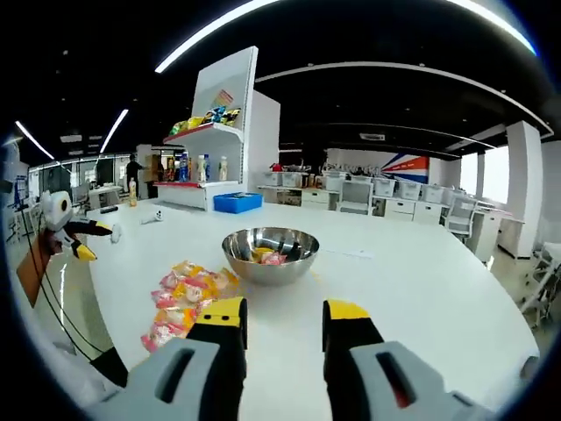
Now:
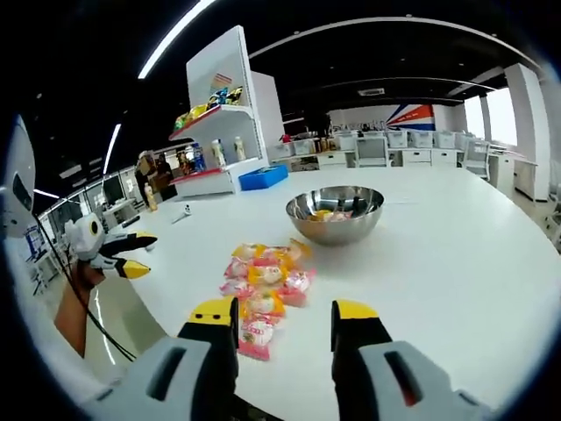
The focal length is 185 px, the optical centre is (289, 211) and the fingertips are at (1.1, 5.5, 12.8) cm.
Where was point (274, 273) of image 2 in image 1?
[195, 294]
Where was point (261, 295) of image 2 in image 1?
[178, 308]
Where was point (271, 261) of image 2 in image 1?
[198, 283]
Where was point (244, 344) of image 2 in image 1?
[149, 341]
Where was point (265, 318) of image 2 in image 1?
[169, 327]
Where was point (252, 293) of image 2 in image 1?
[172, 304]
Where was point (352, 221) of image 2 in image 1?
[278, 266]
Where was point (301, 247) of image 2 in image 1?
[230, 278]
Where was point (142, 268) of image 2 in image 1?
[91, 255]
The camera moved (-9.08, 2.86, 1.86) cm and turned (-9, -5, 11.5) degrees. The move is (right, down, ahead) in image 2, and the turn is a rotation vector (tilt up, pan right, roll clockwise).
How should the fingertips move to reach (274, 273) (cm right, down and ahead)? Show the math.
Match in image 1: (195, 294)
Lens distortion: too large to triangulate
Depth ≈ 30.0 cm
Right of the camera ≈ -2.4 cm
Down from the camera ≈ 10.5 cm
From the fingertips = (right, down, depth) − fingertips = (-2.4, 10.5, 30.0) − (1.1, 5.5, 12.8) = (-3.5, 5.0, 17.2) cm
Would closing now pinch that exact spot? no
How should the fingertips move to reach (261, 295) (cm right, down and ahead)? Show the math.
Match in image 1: (178, 308)
Lens distortion: too large to triangulate
Depth ≈ 25.4 cm
Right of the camera ≈ -4.1 cm
Down from the camera ≈ 12.5 cm
From the fingertips = (right, down, depth) − fingertips = (-4.1, 12.5, 25.4) − (1.1, 5.5, 12.8) = (-5.2, 7.0, 12.6) cm
Would closing now pinch that exact spot? no
